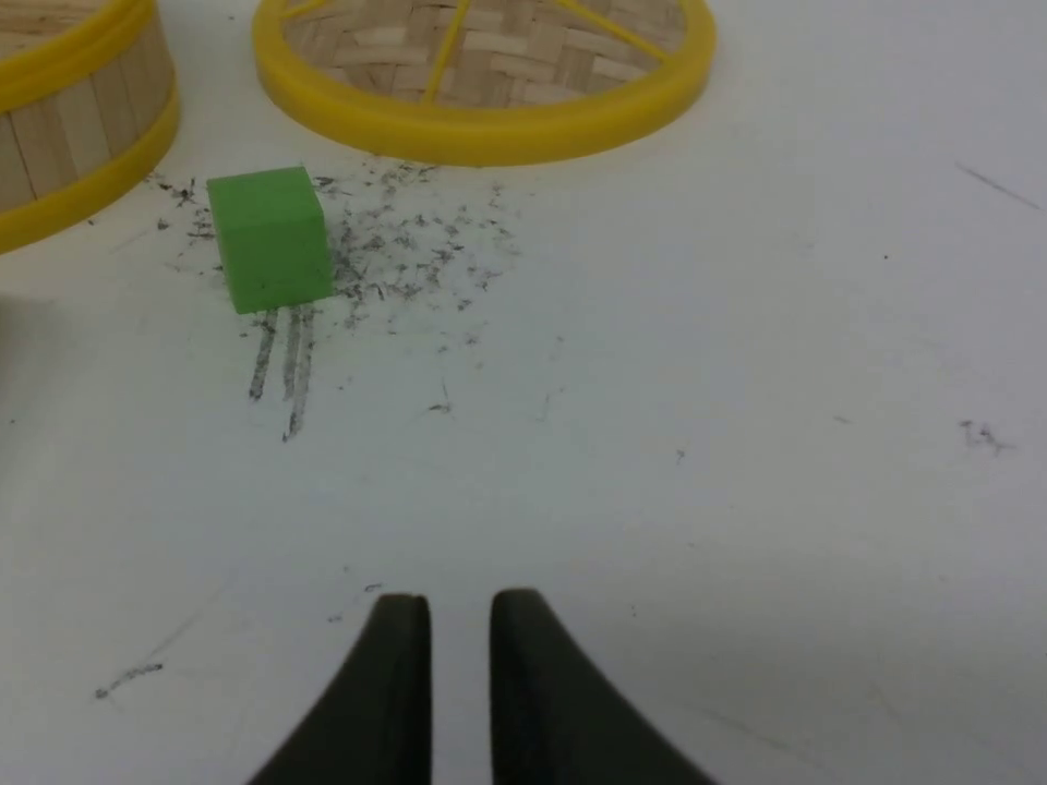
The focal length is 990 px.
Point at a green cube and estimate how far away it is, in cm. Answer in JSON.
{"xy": [267, 214], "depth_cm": 31.9}
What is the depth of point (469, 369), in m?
0.316
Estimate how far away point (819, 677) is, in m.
0.234
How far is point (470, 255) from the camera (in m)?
0.360
